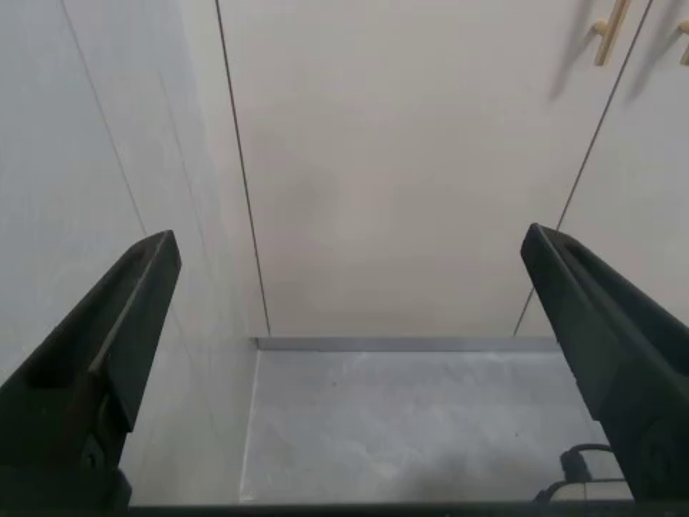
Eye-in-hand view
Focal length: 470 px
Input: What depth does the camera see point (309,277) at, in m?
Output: 0.665 metres
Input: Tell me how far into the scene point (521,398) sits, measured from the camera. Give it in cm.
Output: 81.6 centimetres
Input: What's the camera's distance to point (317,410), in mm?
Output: 786 millimetres
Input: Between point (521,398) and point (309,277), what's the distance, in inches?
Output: 17.3 inches
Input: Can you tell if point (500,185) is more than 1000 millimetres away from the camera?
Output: No
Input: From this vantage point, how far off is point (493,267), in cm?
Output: 67.3 centimetres
